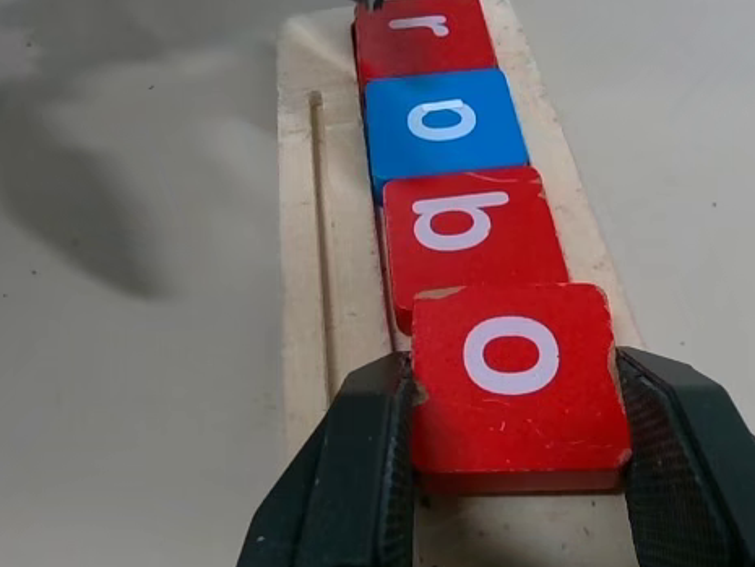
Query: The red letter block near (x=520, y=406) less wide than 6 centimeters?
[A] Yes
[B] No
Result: A
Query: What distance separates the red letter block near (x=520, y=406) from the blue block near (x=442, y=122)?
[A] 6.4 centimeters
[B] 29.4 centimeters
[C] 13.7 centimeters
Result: A
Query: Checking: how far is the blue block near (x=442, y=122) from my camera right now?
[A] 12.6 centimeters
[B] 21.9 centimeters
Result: A
